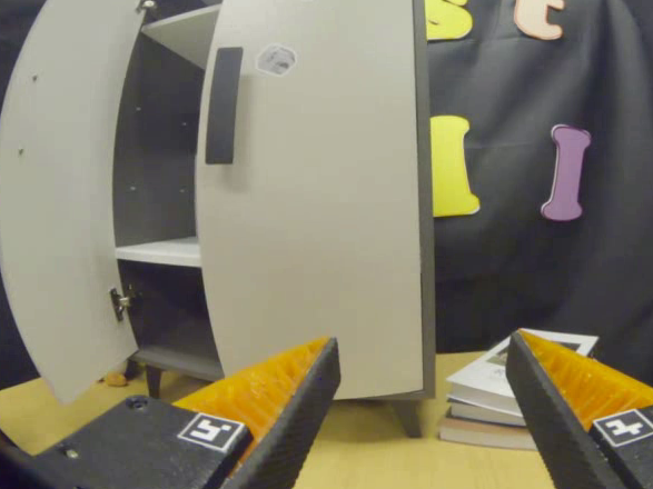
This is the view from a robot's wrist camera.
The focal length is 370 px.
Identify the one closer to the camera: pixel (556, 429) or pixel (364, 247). Pixel (556, 429)
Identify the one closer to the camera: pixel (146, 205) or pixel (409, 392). Pixel (409, 392)
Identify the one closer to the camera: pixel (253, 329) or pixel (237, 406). Pixel (237, 406)
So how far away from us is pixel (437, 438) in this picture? 48.4 cm
